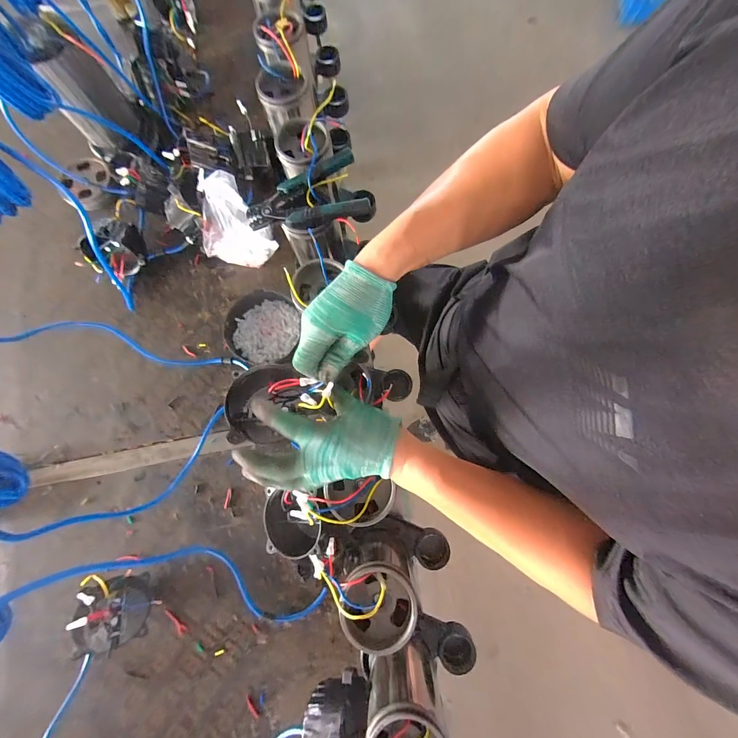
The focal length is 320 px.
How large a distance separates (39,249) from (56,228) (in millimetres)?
58

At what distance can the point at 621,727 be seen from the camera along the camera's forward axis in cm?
114.2

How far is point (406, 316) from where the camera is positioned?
762 millimetres

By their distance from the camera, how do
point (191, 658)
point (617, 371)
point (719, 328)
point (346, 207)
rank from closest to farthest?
1. point (719, 328)
2. point (617, 371)
3. point (346, 207)
4. point (191, 658)

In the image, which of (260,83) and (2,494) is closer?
(2,494)

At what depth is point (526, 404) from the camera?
0.929 ft

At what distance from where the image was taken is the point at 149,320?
0.637 m

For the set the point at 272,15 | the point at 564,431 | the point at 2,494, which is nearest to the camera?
the point at 564,431

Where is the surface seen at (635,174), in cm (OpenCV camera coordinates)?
(15.6, -11.3, 18.6)

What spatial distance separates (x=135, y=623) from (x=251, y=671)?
0.196 m

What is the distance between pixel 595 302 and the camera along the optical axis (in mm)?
206

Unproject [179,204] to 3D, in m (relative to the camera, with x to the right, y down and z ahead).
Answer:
(-0.349, -0.303, 0.586)

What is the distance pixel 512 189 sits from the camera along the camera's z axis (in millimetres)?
323

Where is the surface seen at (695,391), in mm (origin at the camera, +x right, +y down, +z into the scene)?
(162, 11, 158)

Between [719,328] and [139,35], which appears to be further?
[139,35]

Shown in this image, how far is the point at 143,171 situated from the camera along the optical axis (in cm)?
62.3

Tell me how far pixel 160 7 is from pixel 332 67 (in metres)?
0.478

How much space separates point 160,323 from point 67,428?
0.256 m

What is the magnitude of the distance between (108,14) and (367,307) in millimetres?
1141

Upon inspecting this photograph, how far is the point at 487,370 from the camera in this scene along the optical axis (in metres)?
0.340

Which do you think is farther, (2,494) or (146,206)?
(146,206)

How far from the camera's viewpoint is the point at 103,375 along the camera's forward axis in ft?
2.056

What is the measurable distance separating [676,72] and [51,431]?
3.022 ft
